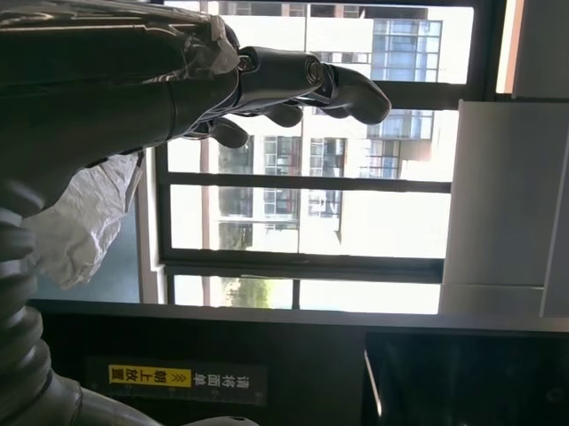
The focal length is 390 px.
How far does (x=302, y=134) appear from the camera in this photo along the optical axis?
2.046 metres

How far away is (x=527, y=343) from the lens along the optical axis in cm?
36.2

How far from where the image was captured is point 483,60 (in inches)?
71.73

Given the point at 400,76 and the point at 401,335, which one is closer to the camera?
the point at 401,335

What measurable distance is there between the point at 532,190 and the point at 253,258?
1410 millimetres

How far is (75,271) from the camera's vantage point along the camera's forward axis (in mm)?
248

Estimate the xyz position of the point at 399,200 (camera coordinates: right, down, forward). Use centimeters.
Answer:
(60.7, -6.8, 202.6)

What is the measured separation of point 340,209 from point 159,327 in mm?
1743

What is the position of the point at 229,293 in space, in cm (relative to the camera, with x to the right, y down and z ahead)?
(-30.8, 45.4, 217.4)

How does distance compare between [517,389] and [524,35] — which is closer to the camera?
[517,389]

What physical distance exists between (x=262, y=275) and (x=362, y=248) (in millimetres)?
562

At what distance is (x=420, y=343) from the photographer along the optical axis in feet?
1.213

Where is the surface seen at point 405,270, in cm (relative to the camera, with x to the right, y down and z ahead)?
(64.8, 30.7, 204.7)

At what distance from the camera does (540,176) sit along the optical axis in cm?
175.2

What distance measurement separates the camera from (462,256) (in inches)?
72.22

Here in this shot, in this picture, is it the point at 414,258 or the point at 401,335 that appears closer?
the point at 401,335

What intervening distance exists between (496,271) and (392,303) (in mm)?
539

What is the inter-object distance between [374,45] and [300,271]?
1.233m

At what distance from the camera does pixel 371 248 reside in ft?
6.825

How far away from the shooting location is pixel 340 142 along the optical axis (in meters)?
2.028

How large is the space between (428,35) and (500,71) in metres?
0.387
